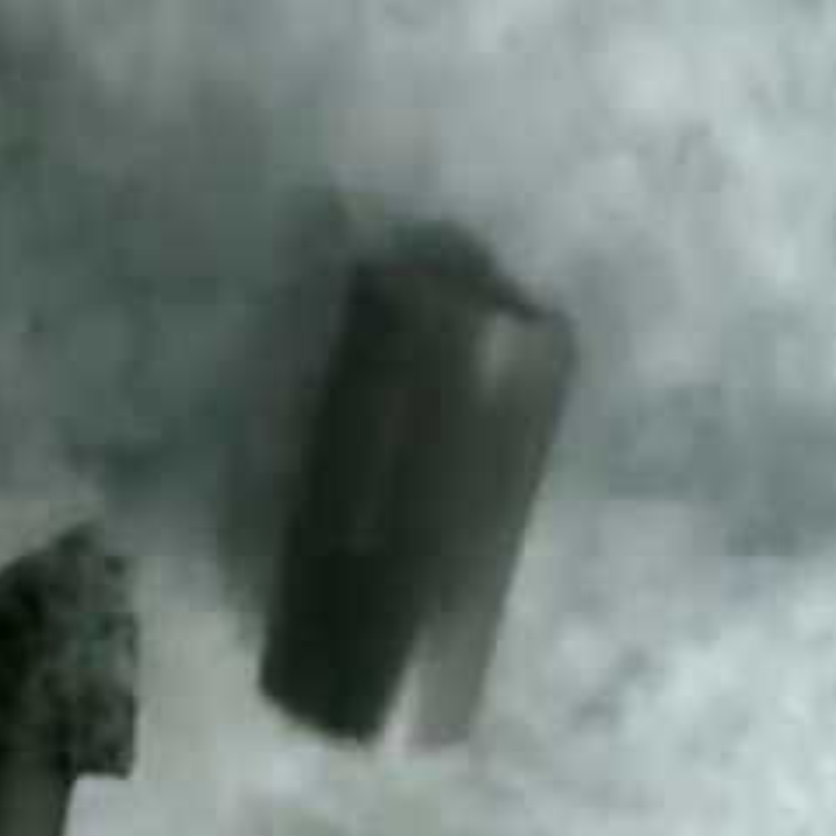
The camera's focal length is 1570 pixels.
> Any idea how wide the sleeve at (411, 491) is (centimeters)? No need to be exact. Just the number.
2
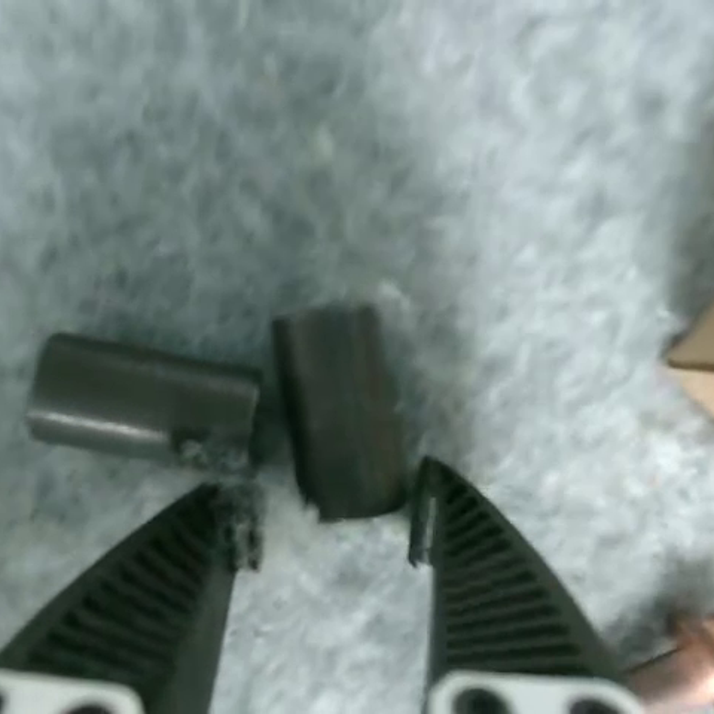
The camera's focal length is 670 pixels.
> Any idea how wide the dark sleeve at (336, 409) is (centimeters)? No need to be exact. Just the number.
2
